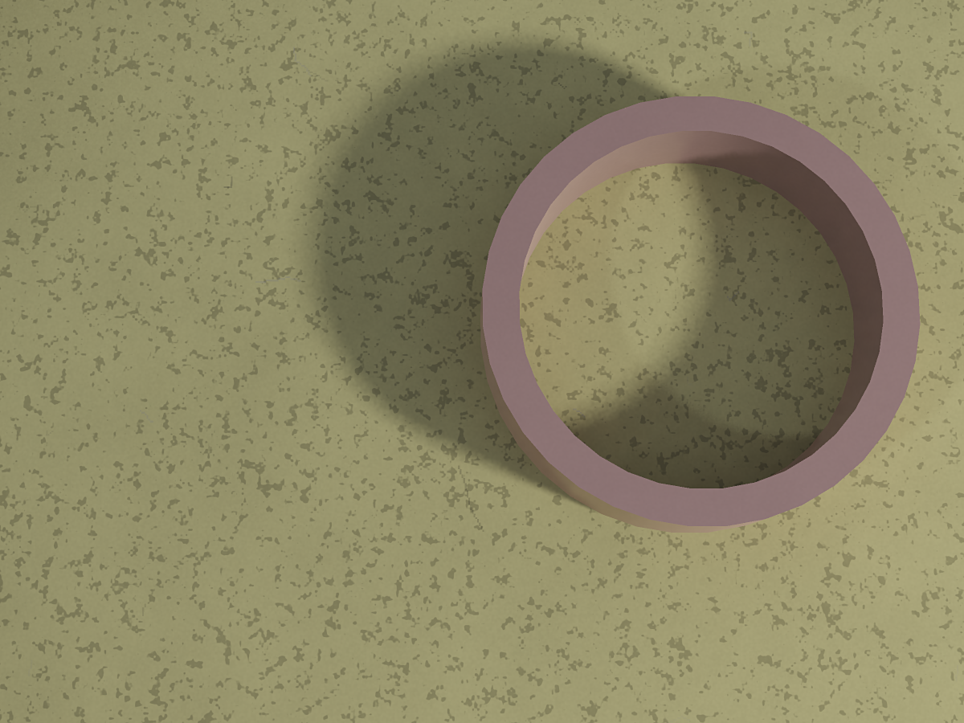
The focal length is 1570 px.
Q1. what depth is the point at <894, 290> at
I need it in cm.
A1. ~33 cm

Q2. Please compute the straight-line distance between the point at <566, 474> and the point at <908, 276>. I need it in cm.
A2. ~8 cm

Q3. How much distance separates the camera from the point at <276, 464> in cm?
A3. ~34 cm

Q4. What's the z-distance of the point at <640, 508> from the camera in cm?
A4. ~32 cm

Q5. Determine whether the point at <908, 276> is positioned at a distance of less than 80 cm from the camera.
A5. yep

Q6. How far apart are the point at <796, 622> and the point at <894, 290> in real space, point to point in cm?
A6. ~7 cm

